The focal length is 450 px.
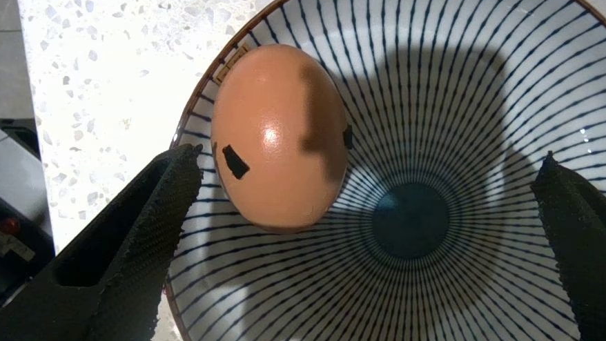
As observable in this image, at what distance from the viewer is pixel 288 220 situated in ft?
0.42

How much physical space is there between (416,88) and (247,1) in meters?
0.07

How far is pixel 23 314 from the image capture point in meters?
0.07

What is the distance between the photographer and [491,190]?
0.17 metres

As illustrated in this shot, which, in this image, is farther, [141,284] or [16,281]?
[16,281]

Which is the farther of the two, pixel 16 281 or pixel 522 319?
pixel 16 281

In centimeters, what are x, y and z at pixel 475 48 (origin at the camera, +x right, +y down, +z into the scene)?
(5.8, -4.1, 15.0)

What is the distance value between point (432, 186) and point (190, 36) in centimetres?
10.4

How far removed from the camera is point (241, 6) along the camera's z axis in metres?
0.16

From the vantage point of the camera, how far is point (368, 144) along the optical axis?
163 mm

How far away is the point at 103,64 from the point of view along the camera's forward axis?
165mm

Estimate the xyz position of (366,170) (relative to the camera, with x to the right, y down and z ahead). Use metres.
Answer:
(0.023, 0.000, 0.165)

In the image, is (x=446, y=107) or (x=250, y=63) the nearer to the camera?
(x=250, y=63)

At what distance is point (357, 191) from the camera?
0.545ft

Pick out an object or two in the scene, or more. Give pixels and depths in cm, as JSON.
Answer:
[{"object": "smooth egg", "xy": [278, 137], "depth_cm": 12.2}, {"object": "blue-striped ceramic dish", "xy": [502, 79], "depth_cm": 15.4}]

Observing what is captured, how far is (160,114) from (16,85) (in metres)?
0.96

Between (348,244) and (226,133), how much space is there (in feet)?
0.23

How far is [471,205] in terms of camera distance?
0.556ft
